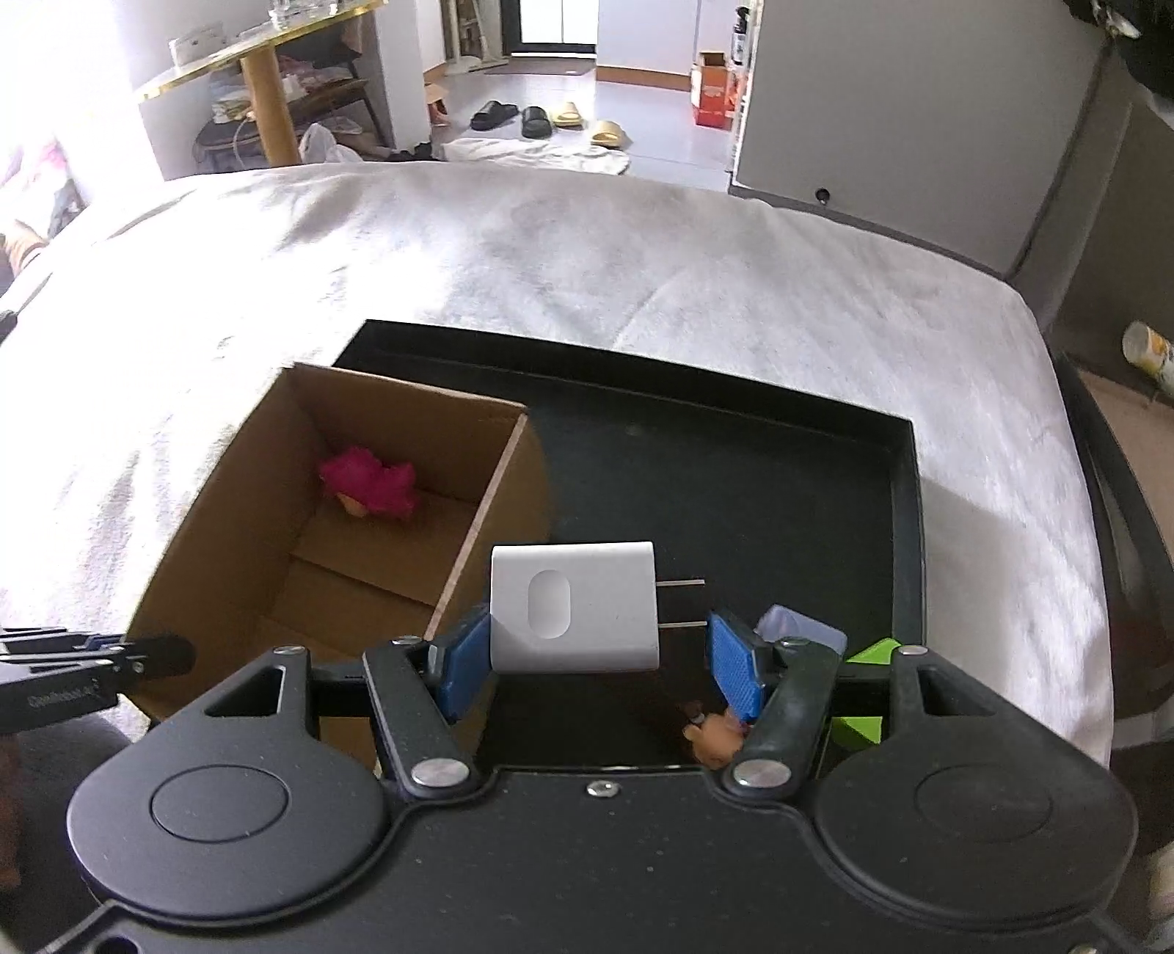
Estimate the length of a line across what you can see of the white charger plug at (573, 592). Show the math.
True size ≈ 3.3 cm
Edge pixels: (572, 545), (575, 673)
Apparent size = sqrt((575 - 572)^2 + (673 - 545)^2) = 128 px
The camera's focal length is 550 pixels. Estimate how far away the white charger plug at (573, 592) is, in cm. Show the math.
Depth = focal length * true size / apparent size = 550 * 3.3 / 128 = 14.2 cm
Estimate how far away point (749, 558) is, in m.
0.328
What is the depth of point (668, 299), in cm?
48.3
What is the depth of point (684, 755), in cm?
26.4
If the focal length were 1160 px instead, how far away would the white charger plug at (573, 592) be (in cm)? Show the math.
Depth = focal length * true size / apparent size = 1160 * 3.3 / 128 = 29.9 cm
